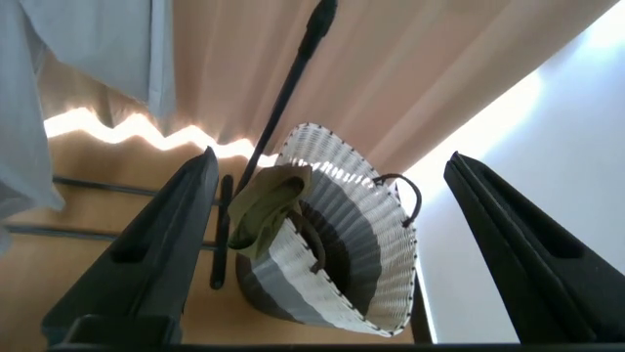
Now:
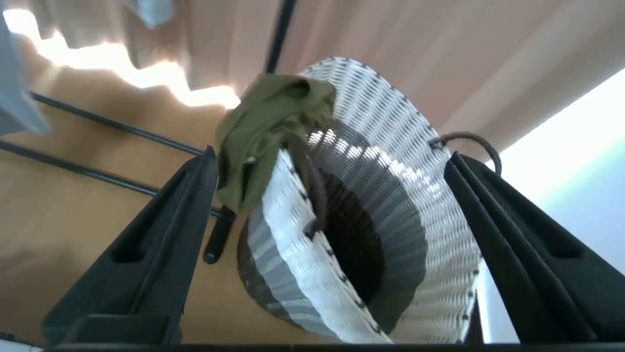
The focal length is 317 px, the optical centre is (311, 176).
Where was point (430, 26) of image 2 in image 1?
[360, 81]
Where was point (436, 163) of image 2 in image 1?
[378, 191]
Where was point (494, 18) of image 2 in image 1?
[404, 76]
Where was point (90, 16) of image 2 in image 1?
[66, 92]
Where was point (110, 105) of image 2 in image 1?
[101, 169]
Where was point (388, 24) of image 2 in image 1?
[329, 80]
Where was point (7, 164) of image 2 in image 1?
[28, 243]
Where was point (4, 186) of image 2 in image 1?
[33, 262]
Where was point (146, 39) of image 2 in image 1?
[121, 104]
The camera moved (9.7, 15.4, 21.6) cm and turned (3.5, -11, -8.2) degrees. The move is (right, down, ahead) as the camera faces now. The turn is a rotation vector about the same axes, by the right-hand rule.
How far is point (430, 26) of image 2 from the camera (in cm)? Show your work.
Match in image 1: (360, 81)
Lens distortion: small
With the camera's turn undone = (360, 81) rotated by (-3.5, 11, 8.2) degrees = (436, 110)
Parallax in y = 110 - 26 = 84 px
Pixels from centre = 110 - 176 = -66 px
Depth = (focal length * move down - pixels from centre * move ahead) / parallax = (317 * 15.4 - (-66) * 21.6) / 84 = (4881.8 - (-1425.6)) / 84 = 6307.4 / 84 = 75.1 cm
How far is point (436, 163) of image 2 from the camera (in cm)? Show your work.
Match in image 1: (378, 191)
Lens distortion: small
With the camera's turn undone = (378, 191) rotated by (-3.5, 11, 8.2) degrees = (441, 227)
Parallax in y = 227 - 163 = 64 px
Pixels from centre = 227 - 176 = 51 px
Depth = (focal length * move down - pixels from centre * move ahead) / parallax = (317 * 15.4 - 51 * 21.6) / 64 = (4881.8 - 1101.6) / 64 = 3780.2 / 64 = 59.1 cm
